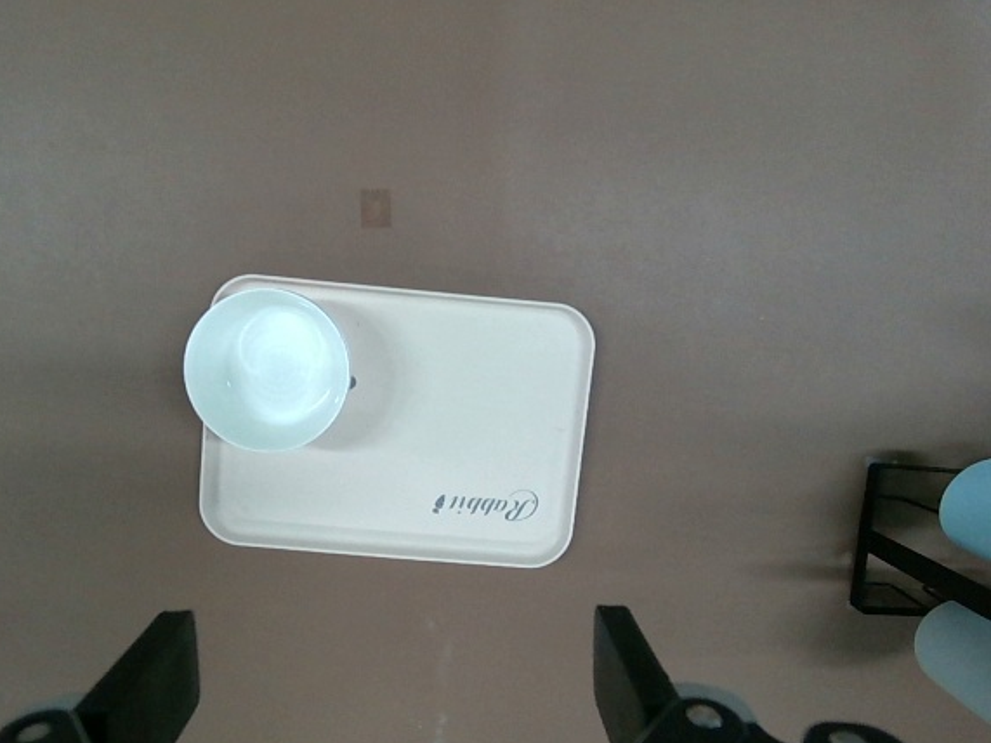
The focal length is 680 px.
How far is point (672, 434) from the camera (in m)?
0.565
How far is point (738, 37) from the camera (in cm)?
53.0
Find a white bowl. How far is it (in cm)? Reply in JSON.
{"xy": [268, 367], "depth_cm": 52.5}
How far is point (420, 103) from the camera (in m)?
0.527
